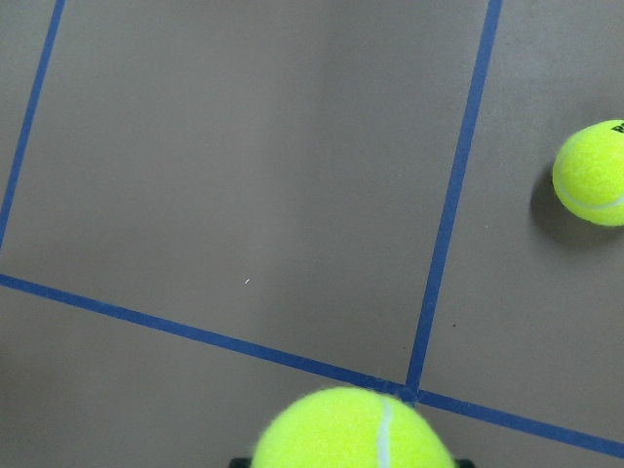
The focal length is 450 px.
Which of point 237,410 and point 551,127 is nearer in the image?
point 551,127

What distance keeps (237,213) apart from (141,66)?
16.8cm

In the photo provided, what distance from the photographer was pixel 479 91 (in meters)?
0.353

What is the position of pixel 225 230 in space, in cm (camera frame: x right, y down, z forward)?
(-7.3, -0.1, 38.3)

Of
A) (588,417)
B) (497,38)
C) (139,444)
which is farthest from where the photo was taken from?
(139,444)

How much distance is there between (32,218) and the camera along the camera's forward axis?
421 mm

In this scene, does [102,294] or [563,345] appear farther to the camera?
[102,294]

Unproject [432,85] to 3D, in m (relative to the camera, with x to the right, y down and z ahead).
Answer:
(0.096, -0.118, 0.360)

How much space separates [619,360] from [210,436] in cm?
31.4

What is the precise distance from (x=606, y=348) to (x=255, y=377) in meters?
0.262

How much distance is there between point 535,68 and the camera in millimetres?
346

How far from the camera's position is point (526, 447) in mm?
321

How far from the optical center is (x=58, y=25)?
1.434 feet

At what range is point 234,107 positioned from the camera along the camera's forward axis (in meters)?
0.392

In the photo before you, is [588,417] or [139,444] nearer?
[588,417]

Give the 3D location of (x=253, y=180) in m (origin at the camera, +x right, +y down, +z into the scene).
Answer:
(-0.049, -0.044, 0.382)

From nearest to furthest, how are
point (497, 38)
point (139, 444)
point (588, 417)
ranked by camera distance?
point (588, 417)
point (497, 38)
point (139, 444)

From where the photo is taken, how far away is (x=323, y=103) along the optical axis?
37.7cm

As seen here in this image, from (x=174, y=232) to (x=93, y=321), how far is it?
108 mm

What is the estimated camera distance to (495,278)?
33.7 cm

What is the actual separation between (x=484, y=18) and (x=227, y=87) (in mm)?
219

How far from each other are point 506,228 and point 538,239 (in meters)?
0.024

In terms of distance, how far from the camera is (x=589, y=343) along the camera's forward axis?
321 mm
